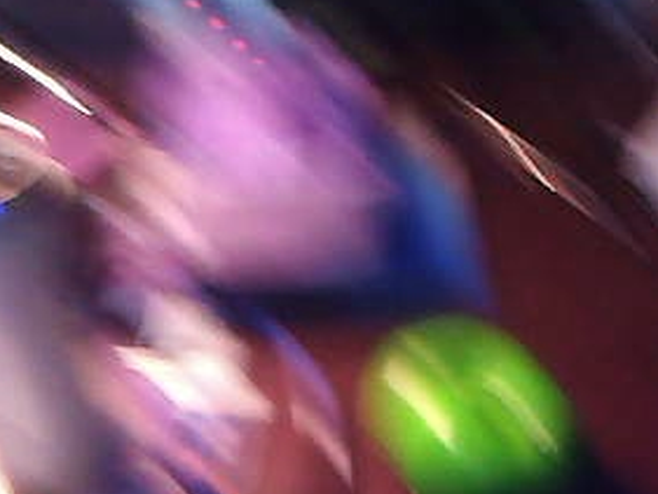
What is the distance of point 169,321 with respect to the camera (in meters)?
0.553

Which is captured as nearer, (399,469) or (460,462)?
(460,462)

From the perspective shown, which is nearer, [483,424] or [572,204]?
[483,424]

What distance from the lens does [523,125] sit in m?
0.659

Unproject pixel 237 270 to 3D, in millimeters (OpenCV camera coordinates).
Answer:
(-49, 13, 572)

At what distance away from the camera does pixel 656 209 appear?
0.604 m

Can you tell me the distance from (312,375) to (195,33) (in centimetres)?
20.7

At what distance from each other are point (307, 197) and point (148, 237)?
0.106 m

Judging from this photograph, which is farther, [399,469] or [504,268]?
[504,268]

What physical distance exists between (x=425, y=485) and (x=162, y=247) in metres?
0.216

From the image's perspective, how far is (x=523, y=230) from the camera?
59.9 cm

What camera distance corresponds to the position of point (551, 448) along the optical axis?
442mm

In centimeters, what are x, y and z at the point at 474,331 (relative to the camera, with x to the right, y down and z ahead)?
(6.3, 3.7, 46.5)

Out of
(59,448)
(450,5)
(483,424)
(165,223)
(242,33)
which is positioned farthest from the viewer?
(450,5)

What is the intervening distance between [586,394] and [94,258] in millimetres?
270

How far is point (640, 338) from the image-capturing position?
0.543 meters

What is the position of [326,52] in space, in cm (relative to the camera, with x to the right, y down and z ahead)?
(-0.2, -11.1, 61.2)

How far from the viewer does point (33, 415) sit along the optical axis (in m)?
0.468

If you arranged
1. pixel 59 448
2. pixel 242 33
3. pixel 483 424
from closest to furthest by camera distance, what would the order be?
pixel 483 424, pixel 59 448, pixel 242 33

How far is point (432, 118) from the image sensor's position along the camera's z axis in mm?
667

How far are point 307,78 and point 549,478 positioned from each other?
0.256m

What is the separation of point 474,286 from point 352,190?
83mm

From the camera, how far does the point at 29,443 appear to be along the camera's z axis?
47.8 centimetres
